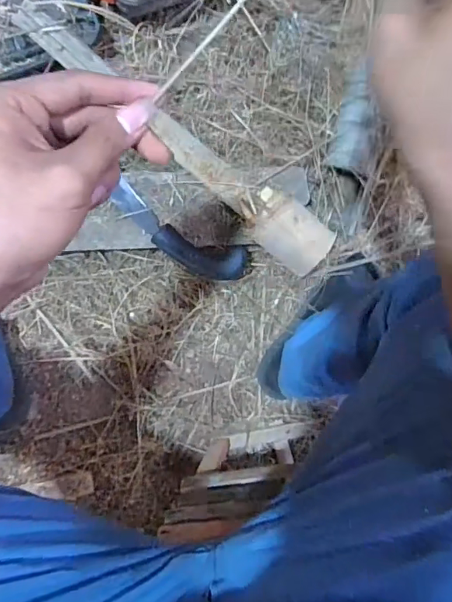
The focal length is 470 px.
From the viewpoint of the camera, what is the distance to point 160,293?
76.2 cm

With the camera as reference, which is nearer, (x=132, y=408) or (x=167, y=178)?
(x=167, y=178)

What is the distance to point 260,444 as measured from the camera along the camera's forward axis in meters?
0.845

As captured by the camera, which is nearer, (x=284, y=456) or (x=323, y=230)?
(x=323, y=230)

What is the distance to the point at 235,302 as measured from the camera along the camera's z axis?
79.0 centimetres

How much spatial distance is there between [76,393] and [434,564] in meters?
0.564

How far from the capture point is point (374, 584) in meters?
0.430

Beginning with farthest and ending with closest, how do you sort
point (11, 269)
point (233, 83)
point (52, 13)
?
point (233, 83), point (52, 13), point (11, 269)

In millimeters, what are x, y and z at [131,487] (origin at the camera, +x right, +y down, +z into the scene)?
(-150, 287, 818)

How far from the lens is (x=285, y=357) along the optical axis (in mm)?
730

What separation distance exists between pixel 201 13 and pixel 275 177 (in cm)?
31.7

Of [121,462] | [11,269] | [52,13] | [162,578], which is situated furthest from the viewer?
[121,462]

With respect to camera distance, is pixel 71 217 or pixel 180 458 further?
pixel 180 458

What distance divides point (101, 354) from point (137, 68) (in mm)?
461

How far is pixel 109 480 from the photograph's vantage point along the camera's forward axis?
819 millimetres

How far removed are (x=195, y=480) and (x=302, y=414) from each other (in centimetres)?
21.1

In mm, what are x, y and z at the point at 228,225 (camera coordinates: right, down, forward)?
(5, -120, 705)

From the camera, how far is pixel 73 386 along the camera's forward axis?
0.797 meters

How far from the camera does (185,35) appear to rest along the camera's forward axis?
727mm

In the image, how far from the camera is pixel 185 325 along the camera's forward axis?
79.3cm

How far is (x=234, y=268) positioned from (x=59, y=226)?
466 millimetres

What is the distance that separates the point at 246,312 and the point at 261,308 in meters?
0.025

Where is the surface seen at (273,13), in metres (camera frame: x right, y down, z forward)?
(0.078, -0.479, 0.702)
